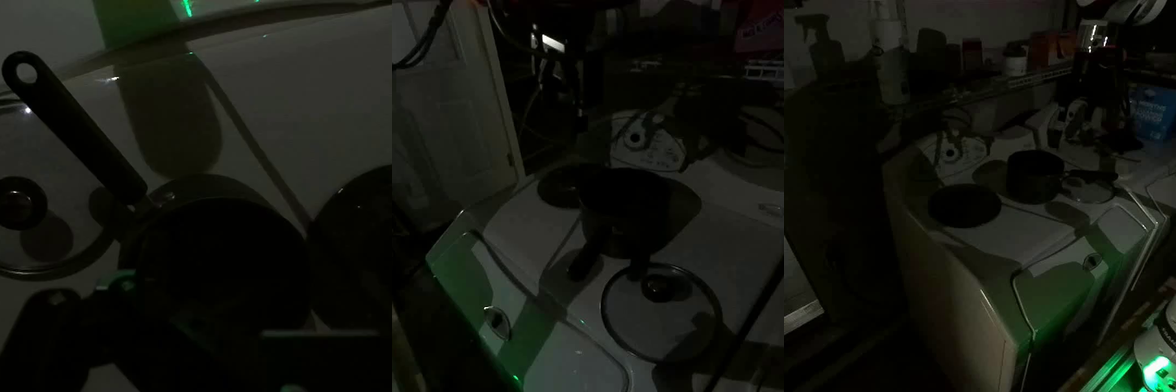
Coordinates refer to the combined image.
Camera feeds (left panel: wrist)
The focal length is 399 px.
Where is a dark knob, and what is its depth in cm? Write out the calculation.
Location: (16, 204)
Edge pixels: (17, 176), (17, 230)
Apparent size = 230 - 176 = 54 px
Actual size ~ 5.2 cm
Distance from the camera = focal length * actual size / apparent size = 399 * 5.2 / 54 = 38.4 cm
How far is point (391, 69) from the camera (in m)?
0.450
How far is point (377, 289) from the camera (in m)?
0.512
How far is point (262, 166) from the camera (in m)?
0.462
